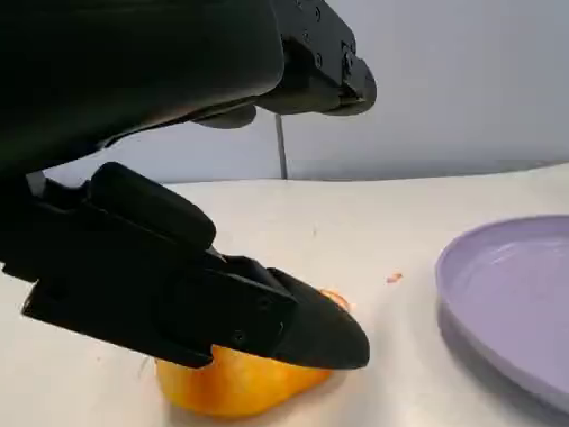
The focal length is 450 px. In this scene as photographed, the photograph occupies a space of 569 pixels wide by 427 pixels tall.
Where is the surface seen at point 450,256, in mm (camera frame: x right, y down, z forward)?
(103, 27, 276)

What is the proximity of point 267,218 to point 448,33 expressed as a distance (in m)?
0.258

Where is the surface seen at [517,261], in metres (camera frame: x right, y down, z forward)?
(0.152, 0.031, 0.287)

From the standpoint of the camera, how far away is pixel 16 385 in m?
0.244

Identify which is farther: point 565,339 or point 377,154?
point 377,154

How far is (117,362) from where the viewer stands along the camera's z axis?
25.2 centimetres

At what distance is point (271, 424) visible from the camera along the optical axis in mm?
200

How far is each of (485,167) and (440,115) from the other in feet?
0.266

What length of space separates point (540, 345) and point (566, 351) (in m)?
0.011

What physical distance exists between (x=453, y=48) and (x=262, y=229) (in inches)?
10.47

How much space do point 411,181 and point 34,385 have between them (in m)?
0.369

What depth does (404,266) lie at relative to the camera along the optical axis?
1.020 feet

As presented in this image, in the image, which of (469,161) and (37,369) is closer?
(37,369)

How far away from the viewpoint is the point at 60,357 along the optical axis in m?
0.262

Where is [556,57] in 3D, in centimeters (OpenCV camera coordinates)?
(26.8, -15.5, 42.4)

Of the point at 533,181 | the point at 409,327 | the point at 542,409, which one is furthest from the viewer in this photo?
the point at 533,181

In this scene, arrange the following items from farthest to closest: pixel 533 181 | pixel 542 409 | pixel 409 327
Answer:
pixel 533 181, pixel 409 327, pixel 542 409

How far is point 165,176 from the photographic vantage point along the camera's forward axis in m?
0.558

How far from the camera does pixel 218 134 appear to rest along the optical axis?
0.524 meters

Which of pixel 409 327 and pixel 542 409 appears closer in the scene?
pixel 542 409

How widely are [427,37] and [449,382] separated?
0.350 m

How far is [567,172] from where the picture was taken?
1.451ft

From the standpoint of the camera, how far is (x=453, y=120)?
0.471 meters
